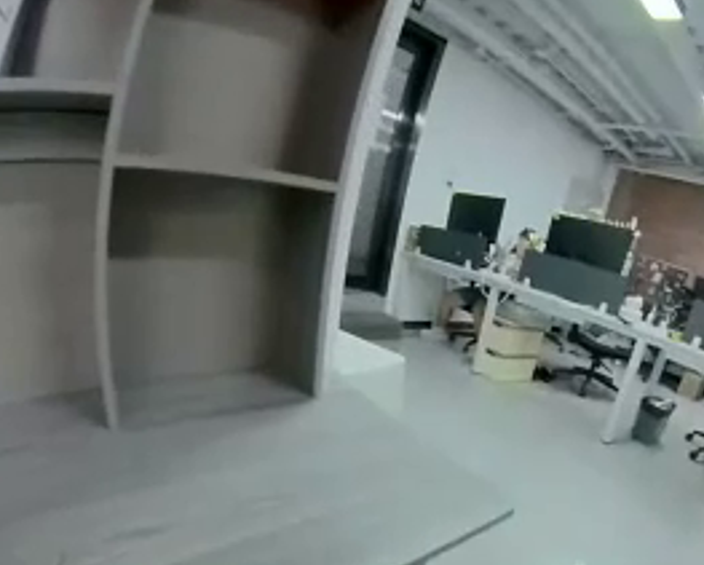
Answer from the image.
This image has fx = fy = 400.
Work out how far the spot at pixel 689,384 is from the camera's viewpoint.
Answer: Around 10.8 feet.
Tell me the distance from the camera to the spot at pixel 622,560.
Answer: Around 3.4 feet.
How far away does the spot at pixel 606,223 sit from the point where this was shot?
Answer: Around 7.9 feet.
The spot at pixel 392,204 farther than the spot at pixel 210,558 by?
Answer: Around 13.2 feet.
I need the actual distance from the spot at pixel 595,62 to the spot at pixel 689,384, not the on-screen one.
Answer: Around 11.6 feet.
